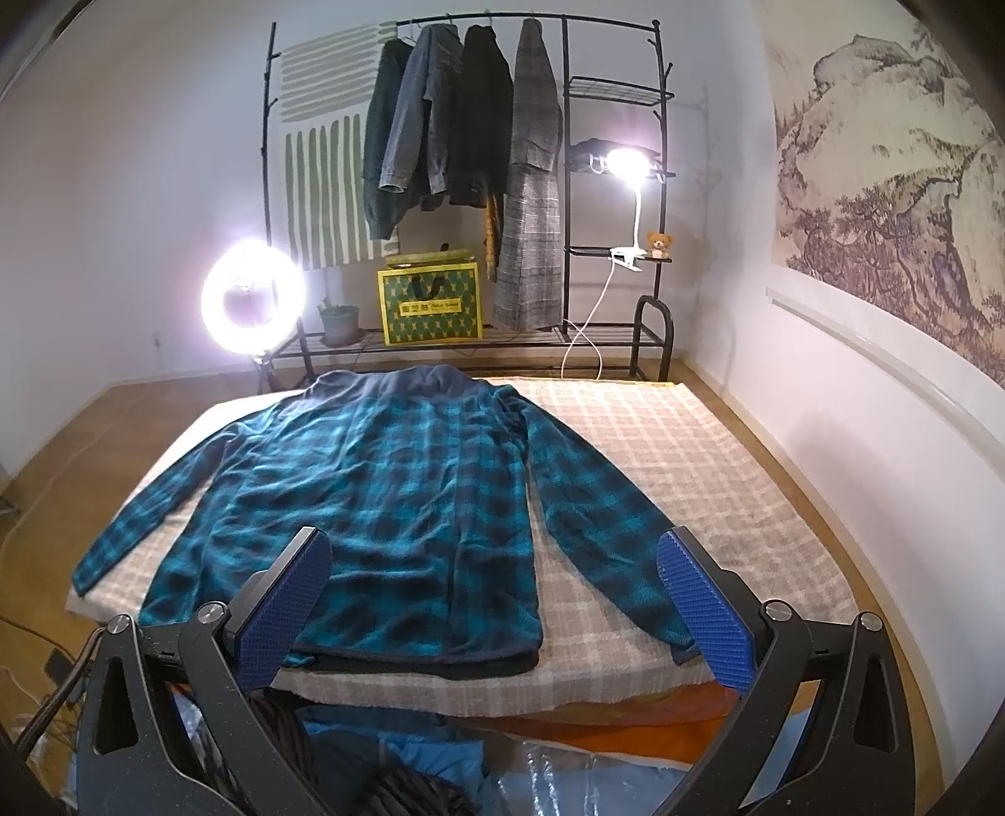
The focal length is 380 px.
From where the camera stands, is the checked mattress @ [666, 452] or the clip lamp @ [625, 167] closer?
The checked mattress.
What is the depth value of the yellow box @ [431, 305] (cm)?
118.2 centimetres.
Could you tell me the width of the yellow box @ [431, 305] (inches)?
12.8 inches.
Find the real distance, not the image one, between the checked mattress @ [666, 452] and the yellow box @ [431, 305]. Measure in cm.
87.6 centimetres.
